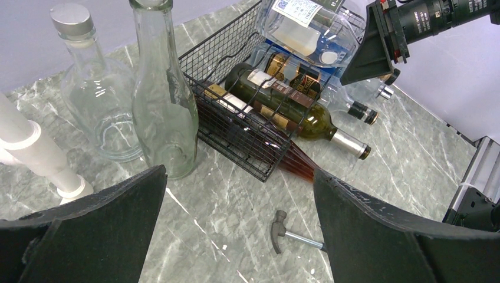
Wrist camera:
Is the rack at <245, 138> beyond a 200 mm straight-line reach from the fingertips of the gripper? Write 1 for yes and 0 for no.
Answer: 1
To head to the wine bottle at <259, 89>, should the rack at <245, 138> move down or up in the image?
Answer: up
I need the wine bottle at <259, 89> lined up with the gripper without moving the gripper. Should I move it left or right, as it appears in the image?
Answer: left
If the gripper moves 600 mm forward, will its fingertips overshoot the wine bottle at <259, 89>? Write 1 for yes and 0 for no.
Answer: 1
